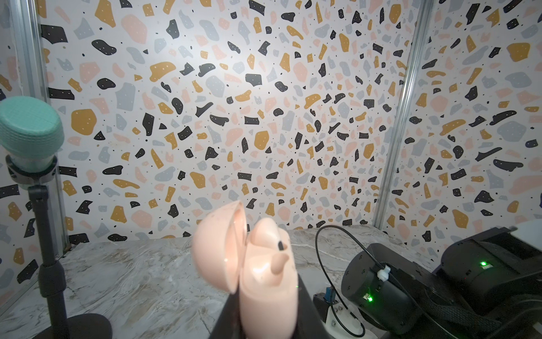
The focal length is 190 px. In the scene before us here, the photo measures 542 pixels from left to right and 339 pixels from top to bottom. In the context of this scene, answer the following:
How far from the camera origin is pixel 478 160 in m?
0.630

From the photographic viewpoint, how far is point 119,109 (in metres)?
0.525

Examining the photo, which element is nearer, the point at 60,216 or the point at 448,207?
the point at 60,216

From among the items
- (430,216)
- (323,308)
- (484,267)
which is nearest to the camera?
(484,267)

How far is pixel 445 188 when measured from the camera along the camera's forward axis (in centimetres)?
71.1

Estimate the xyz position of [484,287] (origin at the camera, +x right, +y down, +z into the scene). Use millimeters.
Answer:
(189, 87, 165)

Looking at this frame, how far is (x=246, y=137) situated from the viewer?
661 mm

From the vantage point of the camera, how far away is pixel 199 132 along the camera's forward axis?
1.988 feet

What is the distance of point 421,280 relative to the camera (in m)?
0.186

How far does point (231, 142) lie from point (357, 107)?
0.528 meters

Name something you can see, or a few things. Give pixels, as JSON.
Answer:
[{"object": "case", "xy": [264, 282]}]

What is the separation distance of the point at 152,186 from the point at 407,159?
1.009 m

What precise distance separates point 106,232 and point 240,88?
0.593 metres

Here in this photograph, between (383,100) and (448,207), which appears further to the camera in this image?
(383,100)

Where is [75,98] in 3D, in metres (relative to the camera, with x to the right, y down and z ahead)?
(-0.496, -0.196, 0.491)

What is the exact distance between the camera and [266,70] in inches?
24.61

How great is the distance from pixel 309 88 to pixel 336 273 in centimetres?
58.1

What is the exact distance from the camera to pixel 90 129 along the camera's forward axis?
518 mm
